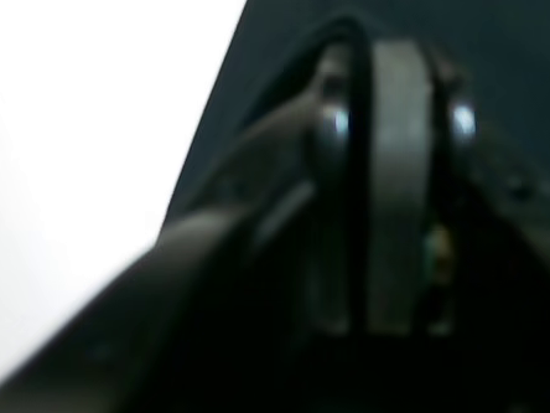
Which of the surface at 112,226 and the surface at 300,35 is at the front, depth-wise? The surface at 112,226
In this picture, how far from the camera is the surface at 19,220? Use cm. 21.7 centimetres
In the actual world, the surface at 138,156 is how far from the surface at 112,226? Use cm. 2.4 centimetres
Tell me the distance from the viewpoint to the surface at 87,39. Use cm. 23.9 centimetres
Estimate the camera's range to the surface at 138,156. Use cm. 22.9 centimetres
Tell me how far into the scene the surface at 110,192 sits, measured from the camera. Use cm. 22.4 centimetres
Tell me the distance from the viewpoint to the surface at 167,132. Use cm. 23.4 centimetres
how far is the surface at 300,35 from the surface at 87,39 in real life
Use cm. 7.6 centimetres
